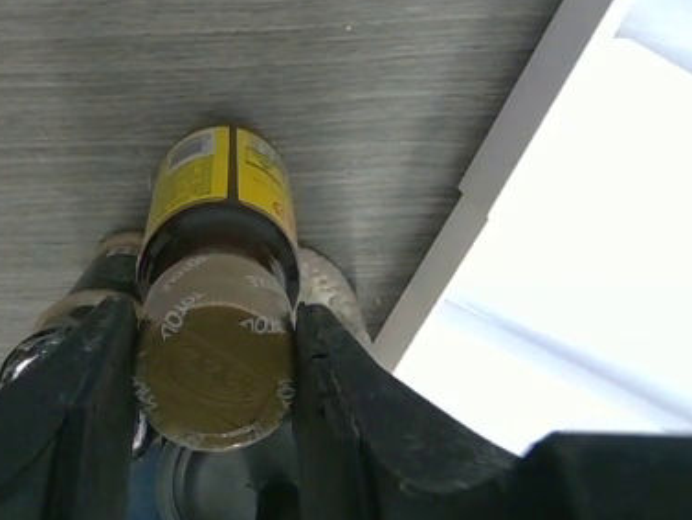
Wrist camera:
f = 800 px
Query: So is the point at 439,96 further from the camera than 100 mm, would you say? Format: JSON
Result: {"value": true}
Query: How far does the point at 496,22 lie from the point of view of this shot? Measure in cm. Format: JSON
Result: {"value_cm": 27.4}
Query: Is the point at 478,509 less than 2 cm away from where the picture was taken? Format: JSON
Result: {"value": false}
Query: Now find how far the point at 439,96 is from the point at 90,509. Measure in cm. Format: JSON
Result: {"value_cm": 22.2}
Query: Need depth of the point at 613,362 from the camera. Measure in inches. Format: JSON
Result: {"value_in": 12.3}
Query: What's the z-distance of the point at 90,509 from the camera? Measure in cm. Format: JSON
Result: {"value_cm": 8.3}
